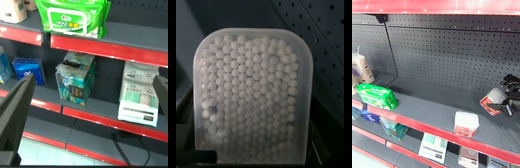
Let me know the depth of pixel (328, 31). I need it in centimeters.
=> 26.0 cm.
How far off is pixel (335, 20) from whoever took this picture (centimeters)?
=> 24.2 cm.
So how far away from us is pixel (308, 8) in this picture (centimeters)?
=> 26.3 cm.
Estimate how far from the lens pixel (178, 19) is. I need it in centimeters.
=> 24.5 cm.
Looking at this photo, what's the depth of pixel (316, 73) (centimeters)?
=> 30.7 cm.
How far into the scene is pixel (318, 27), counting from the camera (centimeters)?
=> 26.7 cm.
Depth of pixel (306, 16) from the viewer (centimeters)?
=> 27.3 cm.
